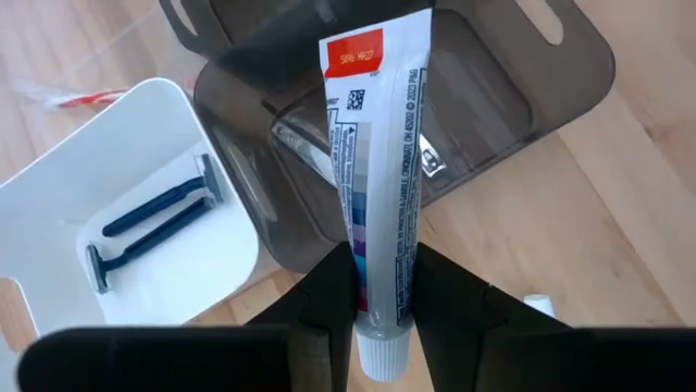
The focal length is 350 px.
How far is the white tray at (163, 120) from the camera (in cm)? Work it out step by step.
Real span ≈ 15.0 cm
Edges: (61, 142), (190, 318)
Apparent span = √((190 - 61)² + (318 - 142)²) = 218 px
Depth = focal length × real span / apparent span = 350 × 15.0 / 218 = 24.1 cm
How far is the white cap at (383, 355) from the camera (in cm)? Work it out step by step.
Real span ≈ 1.4 cm
Edges: (358, 354), (408, 357)
Apparent span = √((408 - 358)² + (357 - 354)²) = 50 px
Depth = focal length × real span / apparent span = 350 × 1.4 / 50 = 9.8 cm
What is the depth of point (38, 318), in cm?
25.1
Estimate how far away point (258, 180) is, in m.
0.230
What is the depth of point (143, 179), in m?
0.288
